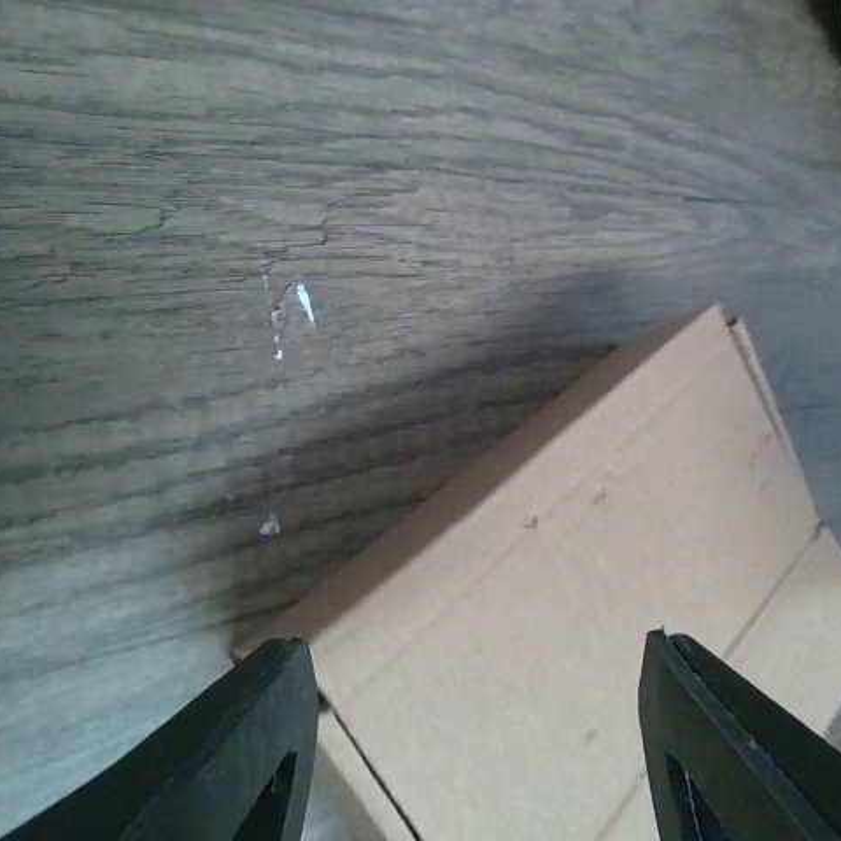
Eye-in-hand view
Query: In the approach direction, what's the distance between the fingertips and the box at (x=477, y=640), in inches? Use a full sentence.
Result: Moving straight along its axis, the tool tip reaches the level of the box at (x=477, y=640) after 2.1in.
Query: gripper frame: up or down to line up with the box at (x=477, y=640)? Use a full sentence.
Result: To aim directly at the box at (x=477, y=640), the end effector must shift, in its own frame, down.
